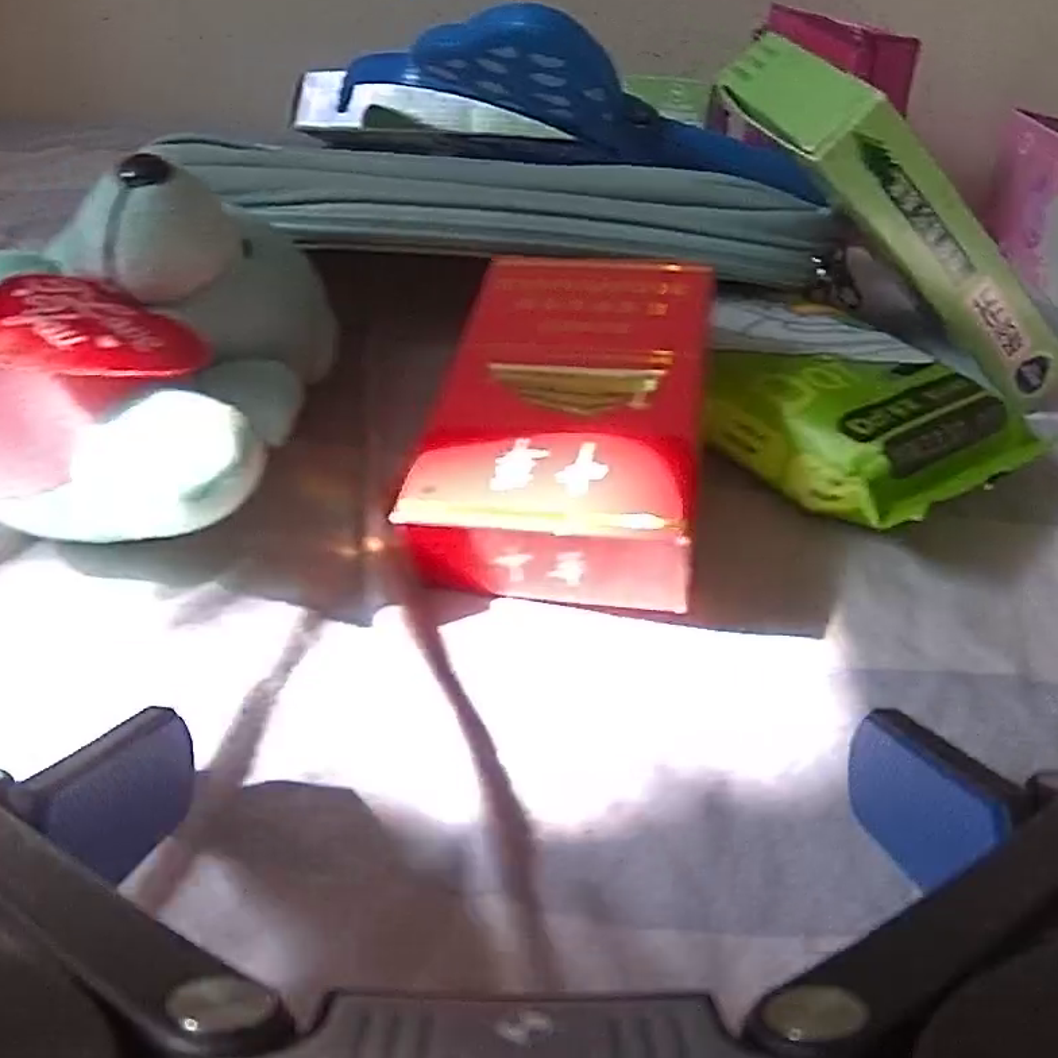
(1) If this photo were printed and then turned round through a half circle, which side would the green carton located at 895,220 be on, left or right?
Solution: left
(2) Dragging the green carton located at 895,220 to the right in the image: toward the centre or away from the centre?
Solution: away from the centre
(3) After a horizontal mirror of the image, is the green packet located at 869,421 found to the left or right of the blue clip located at 520,64?
Solution: left
(4) If a divider is placed between the red heart located at 89,328 and the green packet located at 869,421, on which side of it in the image does the green packet located at 869,421 end up, left or right?
Solution: right
(5) If the red heart located at 89,328 were nudged slightly rightward in the image, would it get farther sideways from the teal pouch located at 545,207?
Solution: no
